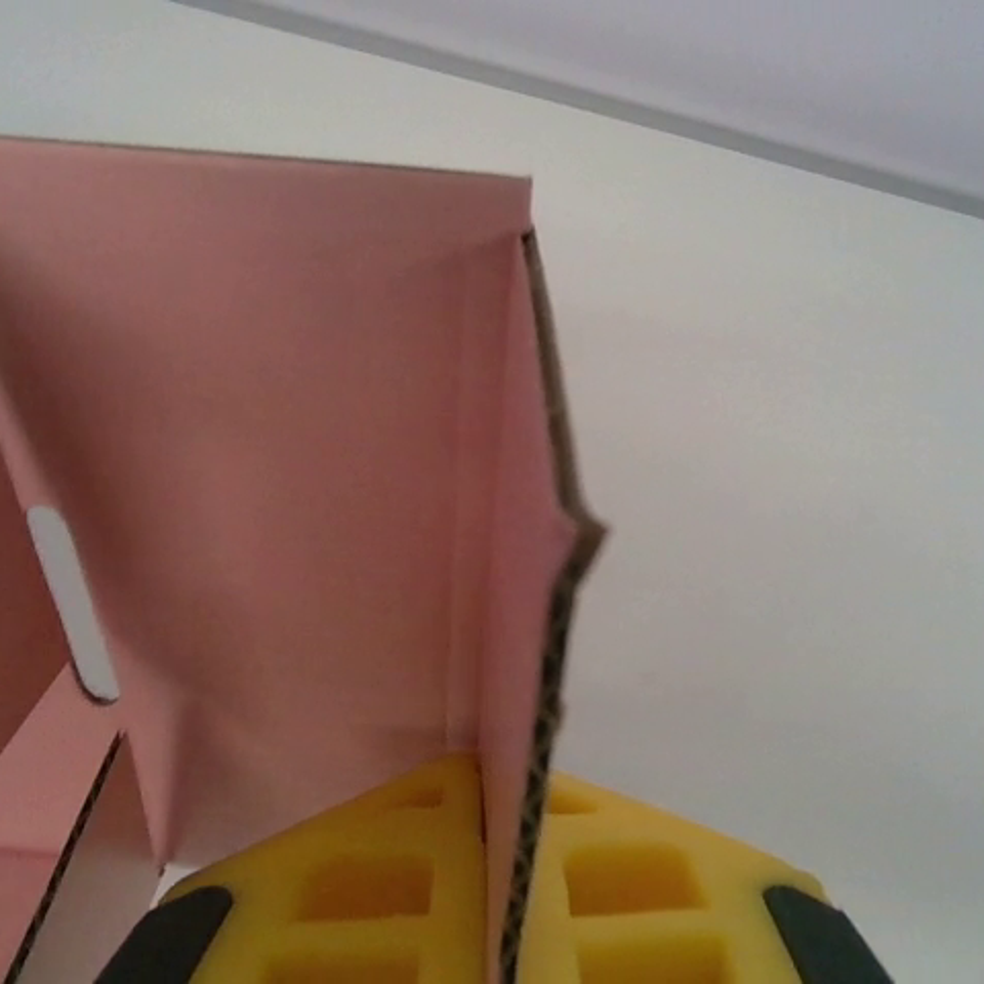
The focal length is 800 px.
Based on this wrist cam shot, is the paper box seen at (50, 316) left of where the TCP is now? True or false? true
Does the hand have to go higher or lower in its camera image to point at the paper box? up
what's the forward distance to the paper box from the fingertips along the gripper's pointing direction
I need it in cm. 4.4
